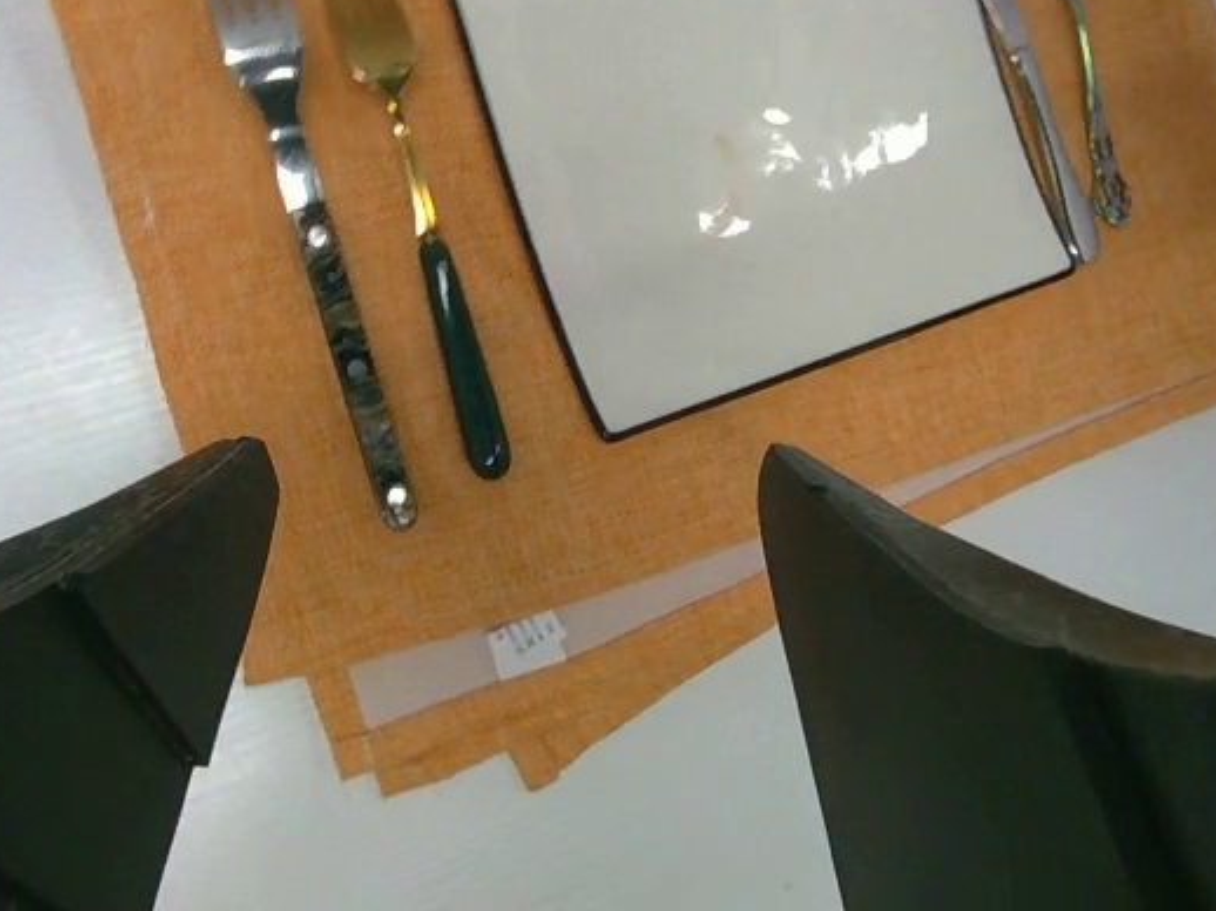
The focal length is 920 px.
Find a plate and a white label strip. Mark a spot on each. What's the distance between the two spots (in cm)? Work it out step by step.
Plate: pixel (742, 92), depth ≈ 34.6 cm
White label strip: pixel (531, 637), depth ≈ 32.9 cm
Gap in the image plane ≈ 21.5 cm
Depth gap = 34.6 - 32.9 = 1.7 cm
Distance = sqrt(gap in the image plane^2 + depth gap^2) = sqrt(21.5^2 + 1.7^2) = 21.6 cm
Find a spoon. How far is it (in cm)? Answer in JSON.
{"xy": [1076, 8], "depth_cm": 39.2}
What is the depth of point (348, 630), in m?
0.316
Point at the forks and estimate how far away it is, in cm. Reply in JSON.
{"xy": [308, 233], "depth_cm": 29.7}
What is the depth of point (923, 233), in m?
0.366
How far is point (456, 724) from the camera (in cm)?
32.7
